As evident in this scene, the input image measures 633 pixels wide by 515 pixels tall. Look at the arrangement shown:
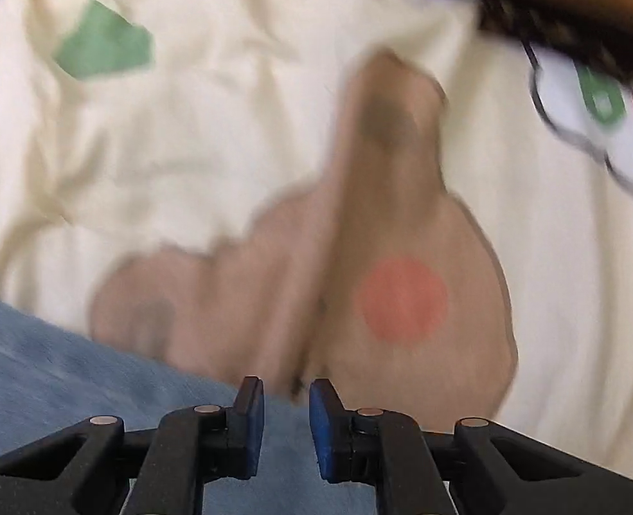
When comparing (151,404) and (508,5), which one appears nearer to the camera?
(151,404)

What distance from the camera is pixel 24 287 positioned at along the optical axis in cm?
21.6

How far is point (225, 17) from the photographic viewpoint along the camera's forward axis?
0.815ft

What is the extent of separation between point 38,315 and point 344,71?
0.640ft

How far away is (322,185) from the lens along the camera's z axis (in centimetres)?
21.2

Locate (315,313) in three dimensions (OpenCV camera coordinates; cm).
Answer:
(-0.1, 2.4, 20.2)

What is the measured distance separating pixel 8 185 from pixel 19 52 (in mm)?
107

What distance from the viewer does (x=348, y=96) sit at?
0.218 meters

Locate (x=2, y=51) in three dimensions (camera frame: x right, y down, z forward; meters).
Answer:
(-0.222, -0.152, 0.268)

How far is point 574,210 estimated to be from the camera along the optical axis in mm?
202

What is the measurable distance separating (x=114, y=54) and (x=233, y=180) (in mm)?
123

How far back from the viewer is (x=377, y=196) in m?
0.214

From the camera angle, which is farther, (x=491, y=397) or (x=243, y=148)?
(x=243, y=148)

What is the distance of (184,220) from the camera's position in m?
0.218

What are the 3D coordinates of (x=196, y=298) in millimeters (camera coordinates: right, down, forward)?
(-52, 18, 206)

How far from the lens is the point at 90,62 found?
253 millimetres

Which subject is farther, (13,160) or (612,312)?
(13,160)

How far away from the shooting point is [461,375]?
0.195 m

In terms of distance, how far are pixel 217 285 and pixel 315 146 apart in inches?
3.05

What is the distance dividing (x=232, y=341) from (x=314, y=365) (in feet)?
0.117

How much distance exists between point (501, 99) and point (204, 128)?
150mm
